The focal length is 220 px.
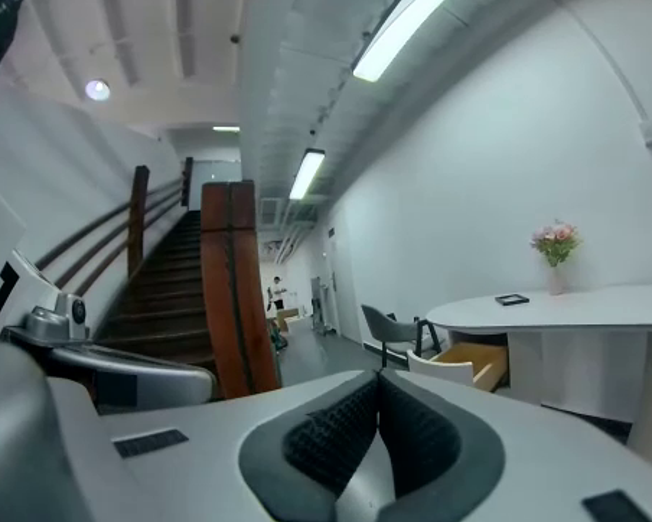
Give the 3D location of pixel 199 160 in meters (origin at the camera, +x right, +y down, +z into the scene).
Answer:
(-3.004, -2.269, 4.695)

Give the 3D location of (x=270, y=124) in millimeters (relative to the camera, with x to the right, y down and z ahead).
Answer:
(-645, -1443, 2162)

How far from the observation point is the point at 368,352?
2.841m

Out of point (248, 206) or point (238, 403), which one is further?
point (248, 206)

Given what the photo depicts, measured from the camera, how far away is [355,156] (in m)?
2.721

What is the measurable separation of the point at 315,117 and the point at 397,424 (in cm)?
256.9

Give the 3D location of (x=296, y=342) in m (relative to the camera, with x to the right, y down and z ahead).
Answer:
(-0.590, 1.528, 4.061)

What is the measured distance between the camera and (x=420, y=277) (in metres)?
1.710

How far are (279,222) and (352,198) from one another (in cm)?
236.4

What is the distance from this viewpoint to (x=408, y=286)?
1.880 meters

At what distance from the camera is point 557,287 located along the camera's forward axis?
60.8cm

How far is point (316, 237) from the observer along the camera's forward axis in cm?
473.3

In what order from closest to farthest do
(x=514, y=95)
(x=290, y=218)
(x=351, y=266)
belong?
1. (x=514, y=95)
2. (x=351, y=266)
3. (x=290, y=218)

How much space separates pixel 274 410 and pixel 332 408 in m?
0.020

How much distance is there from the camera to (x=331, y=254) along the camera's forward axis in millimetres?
3931

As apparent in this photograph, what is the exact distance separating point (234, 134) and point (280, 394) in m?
5.572

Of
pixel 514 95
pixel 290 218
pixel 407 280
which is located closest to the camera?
pixel 514 95

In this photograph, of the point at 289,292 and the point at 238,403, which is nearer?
the point at 238,403

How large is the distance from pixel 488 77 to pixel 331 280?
3.658m

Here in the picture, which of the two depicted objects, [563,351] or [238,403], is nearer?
[238,403]

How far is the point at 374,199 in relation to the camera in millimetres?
2343

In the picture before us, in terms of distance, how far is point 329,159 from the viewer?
9.683 feet

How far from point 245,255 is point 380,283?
6.384ft
